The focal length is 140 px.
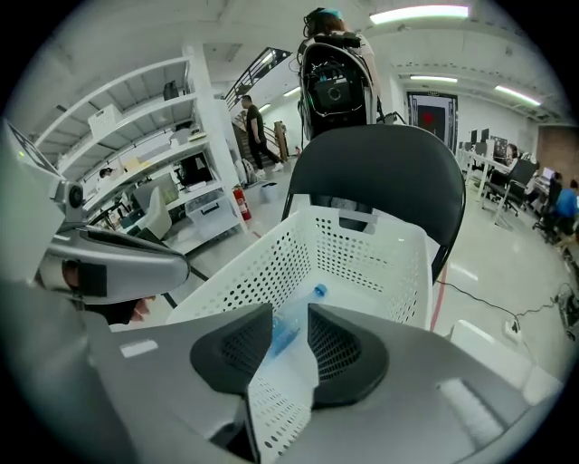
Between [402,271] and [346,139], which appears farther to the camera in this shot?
[346,139]

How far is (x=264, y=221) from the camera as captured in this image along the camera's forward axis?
1621 millimetres

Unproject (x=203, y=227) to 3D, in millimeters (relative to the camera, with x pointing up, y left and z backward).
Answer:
(84, 832, -1197)

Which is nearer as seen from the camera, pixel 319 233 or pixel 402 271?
pixel 402 271

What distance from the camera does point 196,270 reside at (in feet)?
2.92

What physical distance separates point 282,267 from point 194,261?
1.39 meters

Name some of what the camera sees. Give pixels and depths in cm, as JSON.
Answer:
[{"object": "basket", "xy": [362, 254], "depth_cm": 28.1}, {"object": "bottle", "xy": [319, 293], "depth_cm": 33.5}]

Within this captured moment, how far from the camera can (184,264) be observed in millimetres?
92

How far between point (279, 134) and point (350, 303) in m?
4.53

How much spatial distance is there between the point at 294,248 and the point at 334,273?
14.8cm

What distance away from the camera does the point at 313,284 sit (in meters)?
0.37

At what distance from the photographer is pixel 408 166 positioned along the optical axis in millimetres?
186

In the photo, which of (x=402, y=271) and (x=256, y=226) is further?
(x=256, y=226)

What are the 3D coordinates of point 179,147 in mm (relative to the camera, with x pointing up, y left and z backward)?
(723, 887, -814)

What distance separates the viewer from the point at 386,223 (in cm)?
21.9

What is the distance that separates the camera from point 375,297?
0.981ft

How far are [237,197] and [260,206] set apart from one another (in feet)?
1.55

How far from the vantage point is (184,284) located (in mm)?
1028
